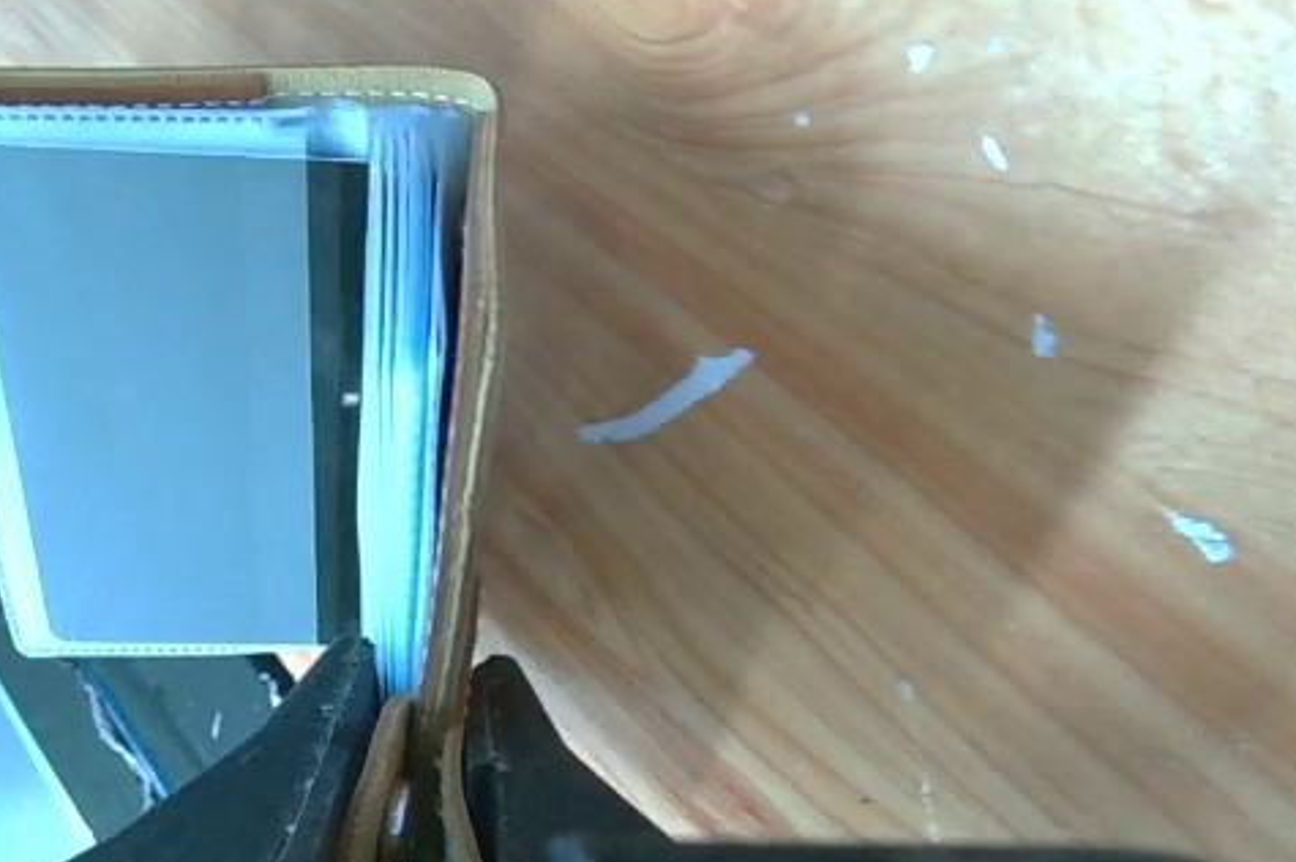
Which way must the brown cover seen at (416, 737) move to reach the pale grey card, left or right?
left
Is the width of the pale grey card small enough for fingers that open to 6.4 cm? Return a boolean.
true
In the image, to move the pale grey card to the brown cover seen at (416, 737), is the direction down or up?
down
